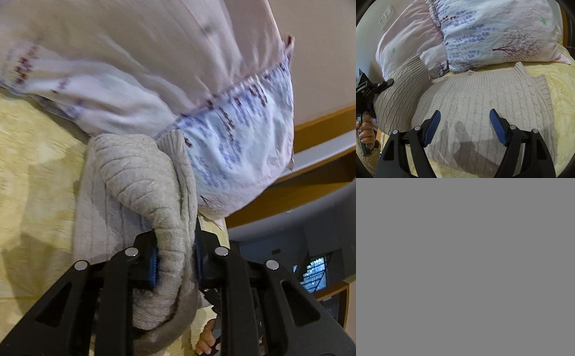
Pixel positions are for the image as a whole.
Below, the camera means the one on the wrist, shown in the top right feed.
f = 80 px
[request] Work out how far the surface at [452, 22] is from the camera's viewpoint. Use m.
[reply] Maybe 0.175 m.
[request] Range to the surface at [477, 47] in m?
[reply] About 0.191 m.
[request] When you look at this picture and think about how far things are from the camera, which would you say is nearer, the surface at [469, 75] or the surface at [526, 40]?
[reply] The surface at [526, 40] is nearer the lens.
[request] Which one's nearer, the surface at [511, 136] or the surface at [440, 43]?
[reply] The surface at [511, 136] is nearer the lens.
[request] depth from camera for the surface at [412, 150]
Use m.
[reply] It's about 0.042 m away.
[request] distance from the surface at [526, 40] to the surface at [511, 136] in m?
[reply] Best guess: 0.202 m.
